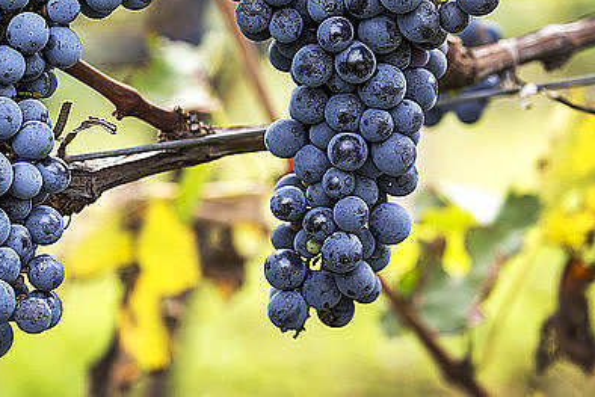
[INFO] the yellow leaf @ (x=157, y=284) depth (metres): 0.776
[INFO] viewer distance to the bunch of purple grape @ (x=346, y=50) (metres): 0.440
